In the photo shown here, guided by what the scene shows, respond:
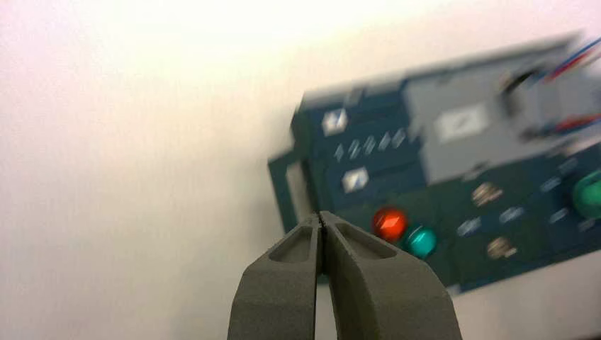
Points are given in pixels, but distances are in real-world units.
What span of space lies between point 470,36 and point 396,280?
411 millimetres

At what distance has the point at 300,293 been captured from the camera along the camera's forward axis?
0.236 ft

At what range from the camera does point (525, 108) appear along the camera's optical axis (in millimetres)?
294

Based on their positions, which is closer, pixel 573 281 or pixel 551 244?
pixel 551 244

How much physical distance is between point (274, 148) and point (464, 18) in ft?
0.949

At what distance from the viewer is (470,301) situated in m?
0.375

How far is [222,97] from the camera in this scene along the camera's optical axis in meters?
0.351

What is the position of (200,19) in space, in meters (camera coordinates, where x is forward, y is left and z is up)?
(0.350, 0.113, 0.174)

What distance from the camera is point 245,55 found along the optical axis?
0.354 metres

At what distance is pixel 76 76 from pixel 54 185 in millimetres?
123

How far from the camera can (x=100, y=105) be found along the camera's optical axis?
0.338 metres

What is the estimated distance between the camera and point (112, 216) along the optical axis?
33.8cm

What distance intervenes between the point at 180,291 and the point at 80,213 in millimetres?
139

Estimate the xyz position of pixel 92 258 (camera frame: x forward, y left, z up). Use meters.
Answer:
(0.335, 0.228, -0.096)

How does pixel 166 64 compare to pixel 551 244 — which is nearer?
pixel 551 244

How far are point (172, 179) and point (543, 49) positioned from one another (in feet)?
1.343

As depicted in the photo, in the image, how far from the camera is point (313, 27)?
36.2 centimetres

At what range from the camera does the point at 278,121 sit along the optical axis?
1.171 ft

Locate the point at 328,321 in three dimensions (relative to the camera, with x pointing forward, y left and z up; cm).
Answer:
(36.1, -3.4, -17.8)

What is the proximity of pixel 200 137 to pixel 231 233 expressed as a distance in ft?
0.377

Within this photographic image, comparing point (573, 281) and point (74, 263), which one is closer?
point (74, 263)
